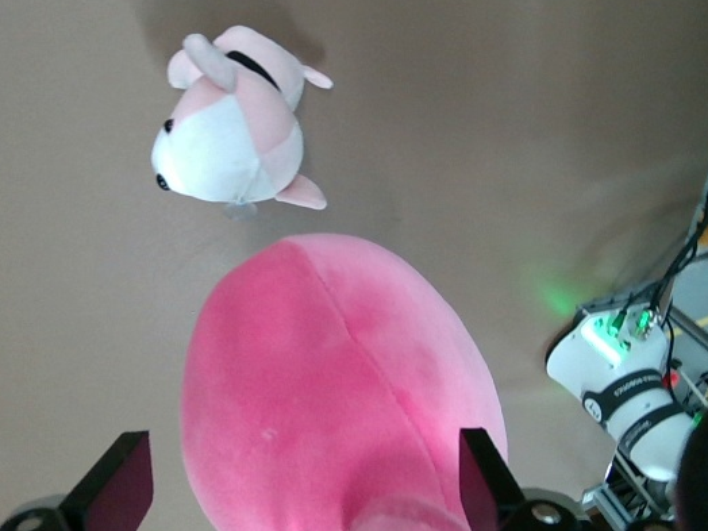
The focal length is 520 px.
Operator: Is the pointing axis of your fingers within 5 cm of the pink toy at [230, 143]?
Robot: no
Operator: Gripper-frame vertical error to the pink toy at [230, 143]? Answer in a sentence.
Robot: The up/down offset of the pink toy at [230, 143] from the tool axis, in the gripper's frame, is 10.7 cm up.
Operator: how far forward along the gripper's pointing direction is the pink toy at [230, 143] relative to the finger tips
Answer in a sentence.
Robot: Projected onto the approach axis, the distance from the fingertips to the pink toy at [230, 143] comes to 21.4 cm.
